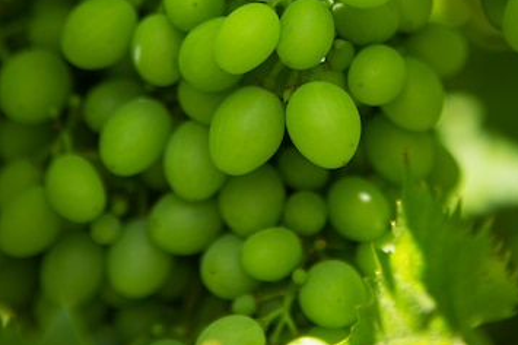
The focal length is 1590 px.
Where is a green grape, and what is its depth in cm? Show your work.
Position in the image: (323, 123)
Edges: (305, 84), (342, 165)
Span in the image = √((342 - 305)² + (165 - 84)²) = 89 px
True span ≈ 1.7 cm
Depth = focal length · true span / span in the image = 1590 · 1.7 / 89 = 30.4 cm
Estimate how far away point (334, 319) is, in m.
0.307
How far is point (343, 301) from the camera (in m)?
0.307
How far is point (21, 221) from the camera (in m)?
0.333
